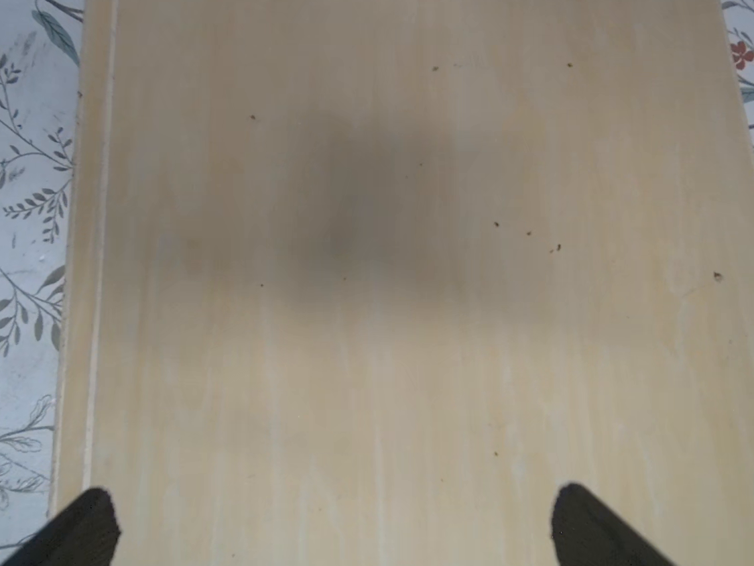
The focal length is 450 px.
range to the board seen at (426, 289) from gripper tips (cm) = 10
